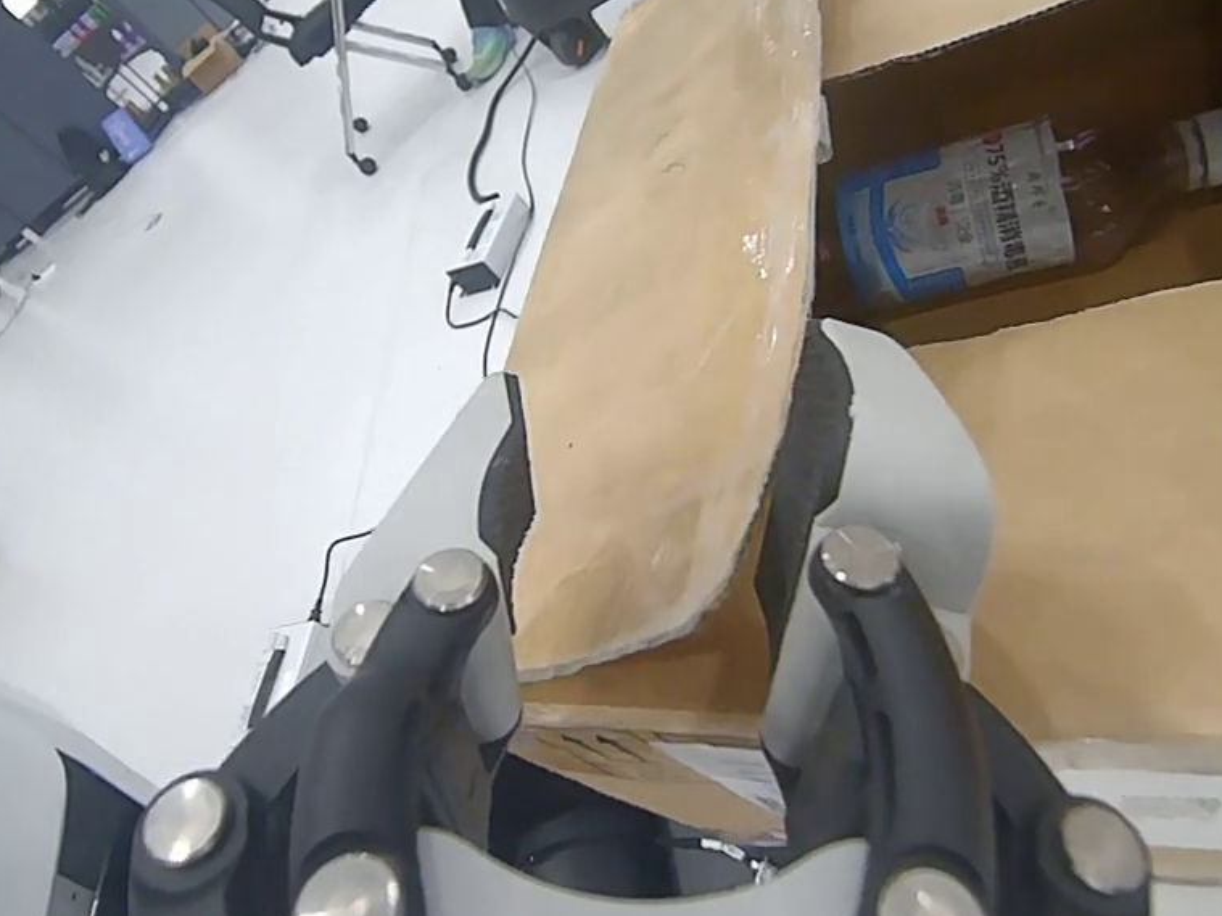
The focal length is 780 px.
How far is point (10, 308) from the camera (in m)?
3.744
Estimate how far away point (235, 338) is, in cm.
235.1
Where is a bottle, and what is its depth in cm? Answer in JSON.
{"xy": [1019, 200], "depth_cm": 30.9}
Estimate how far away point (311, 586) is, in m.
1.570
